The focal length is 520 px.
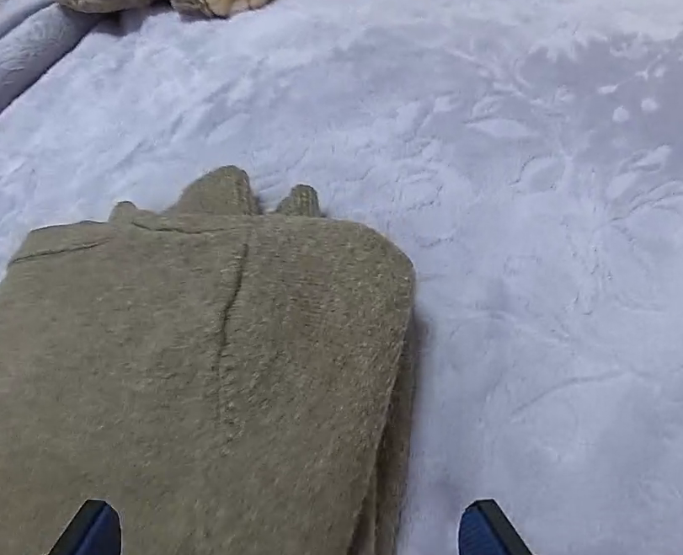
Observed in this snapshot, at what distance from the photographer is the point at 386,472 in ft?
0.524

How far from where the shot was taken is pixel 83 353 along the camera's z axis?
0.191 m

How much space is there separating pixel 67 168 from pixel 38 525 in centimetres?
27.1

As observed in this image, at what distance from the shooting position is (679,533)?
0.426 feet

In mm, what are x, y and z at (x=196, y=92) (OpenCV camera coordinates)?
(-93, -128, 324)

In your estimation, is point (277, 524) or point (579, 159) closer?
point (277, 524)

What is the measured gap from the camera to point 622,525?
0.137 meters

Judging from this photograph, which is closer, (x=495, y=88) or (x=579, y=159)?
(x=579, y=159)

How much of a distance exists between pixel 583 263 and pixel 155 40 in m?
0.413

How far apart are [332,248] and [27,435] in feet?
0.450

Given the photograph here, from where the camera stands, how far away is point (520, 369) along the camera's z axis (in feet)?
0.581

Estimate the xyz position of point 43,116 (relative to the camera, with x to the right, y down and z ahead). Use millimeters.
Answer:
(-264, -160, 405)

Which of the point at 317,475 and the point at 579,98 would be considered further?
the point at 579,98

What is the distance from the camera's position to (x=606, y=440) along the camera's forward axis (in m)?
0.155

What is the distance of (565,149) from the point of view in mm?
228

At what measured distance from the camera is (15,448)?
0.533 feet

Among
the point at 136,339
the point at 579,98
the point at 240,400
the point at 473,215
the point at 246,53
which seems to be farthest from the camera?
the point at 246,53

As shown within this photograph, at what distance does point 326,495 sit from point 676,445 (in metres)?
0.124

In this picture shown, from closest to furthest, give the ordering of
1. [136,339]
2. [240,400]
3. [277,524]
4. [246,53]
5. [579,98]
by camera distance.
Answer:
[277,524]
[240,400]
[136,339]
[579,98]
[246,53]

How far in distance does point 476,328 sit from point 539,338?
0.024m

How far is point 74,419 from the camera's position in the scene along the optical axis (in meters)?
0.170

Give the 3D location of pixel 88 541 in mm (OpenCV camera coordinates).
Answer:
(-50, 51, 84)

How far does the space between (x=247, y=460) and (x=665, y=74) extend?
0.301 meters
